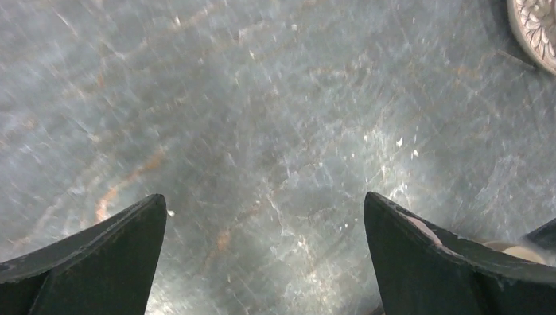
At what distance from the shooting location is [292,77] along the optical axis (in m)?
0.369

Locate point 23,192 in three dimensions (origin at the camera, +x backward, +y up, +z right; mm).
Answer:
(-281, -29, -215)

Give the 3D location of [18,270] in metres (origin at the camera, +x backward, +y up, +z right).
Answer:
(-0.071, -0.024, -0.055)

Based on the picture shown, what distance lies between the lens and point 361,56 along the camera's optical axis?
0.399 meters

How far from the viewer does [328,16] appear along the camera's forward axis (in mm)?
388

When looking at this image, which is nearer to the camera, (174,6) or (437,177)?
(174,6)

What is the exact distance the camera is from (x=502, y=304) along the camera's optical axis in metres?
0.063

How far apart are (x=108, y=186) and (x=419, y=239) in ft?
0.926

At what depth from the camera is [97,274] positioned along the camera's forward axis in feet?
0.285

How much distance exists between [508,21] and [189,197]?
48.6cm

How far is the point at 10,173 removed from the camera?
27.9 cm

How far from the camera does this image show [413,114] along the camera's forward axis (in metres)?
0.416

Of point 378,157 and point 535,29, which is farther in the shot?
point 535,29

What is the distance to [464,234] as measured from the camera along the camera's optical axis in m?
0.428

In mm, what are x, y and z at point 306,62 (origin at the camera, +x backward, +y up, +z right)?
(-376, 104, 31)

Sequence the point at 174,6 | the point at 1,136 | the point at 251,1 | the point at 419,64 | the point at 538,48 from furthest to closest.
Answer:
the point at 538,48 → the point at 419,64 → the point at 251,1 → the point at 174,6 → the point at 1,136

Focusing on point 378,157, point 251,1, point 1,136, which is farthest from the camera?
point 378,157

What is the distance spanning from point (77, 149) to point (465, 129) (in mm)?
440

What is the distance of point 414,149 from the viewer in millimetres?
413

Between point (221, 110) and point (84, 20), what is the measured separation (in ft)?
0.486

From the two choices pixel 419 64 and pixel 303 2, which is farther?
pixel 419 64

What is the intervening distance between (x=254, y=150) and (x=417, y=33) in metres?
0.256

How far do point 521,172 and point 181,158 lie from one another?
44.1 cm
